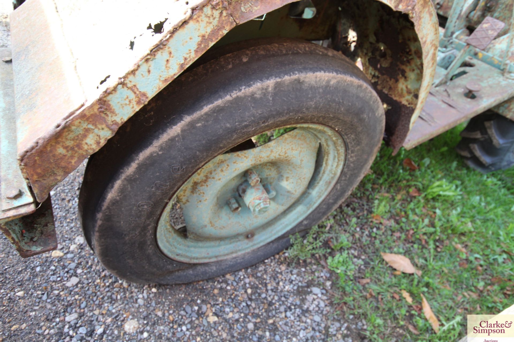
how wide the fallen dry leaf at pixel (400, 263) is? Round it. I'd say 0.03 meters.
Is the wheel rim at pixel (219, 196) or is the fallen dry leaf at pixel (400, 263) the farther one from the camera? Probably the fallen dry leaf.
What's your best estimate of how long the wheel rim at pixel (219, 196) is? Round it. Maybe 0.40 meters.
